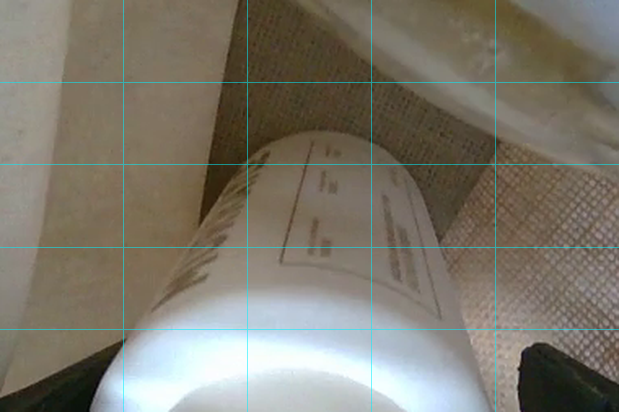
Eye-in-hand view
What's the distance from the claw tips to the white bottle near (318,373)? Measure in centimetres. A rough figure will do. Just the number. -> 5
